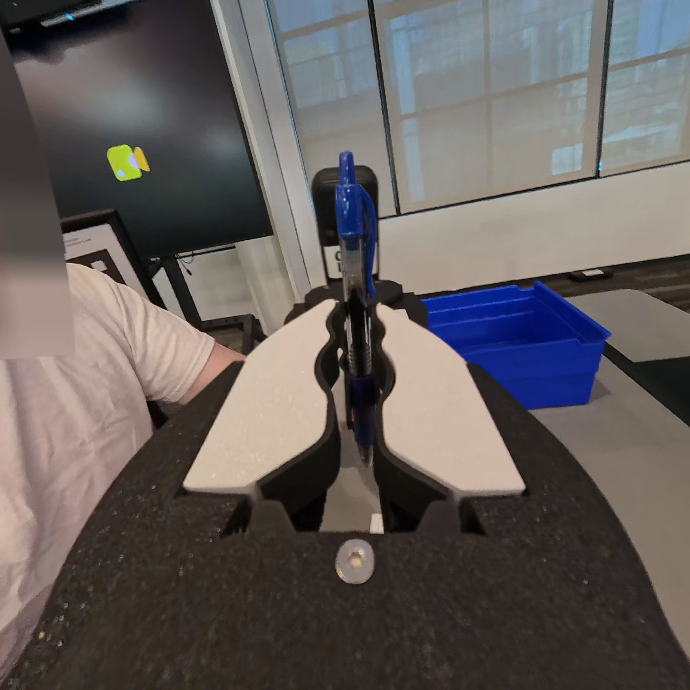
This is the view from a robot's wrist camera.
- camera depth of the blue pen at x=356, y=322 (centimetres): 13.5
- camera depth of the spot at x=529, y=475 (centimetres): 6.5
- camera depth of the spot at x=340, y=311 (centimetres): 12.0
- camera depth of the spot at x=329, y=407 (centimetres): 8.0
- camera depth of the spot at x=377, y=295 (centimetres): 22.9
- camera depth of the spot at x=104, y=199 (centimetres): 160.2
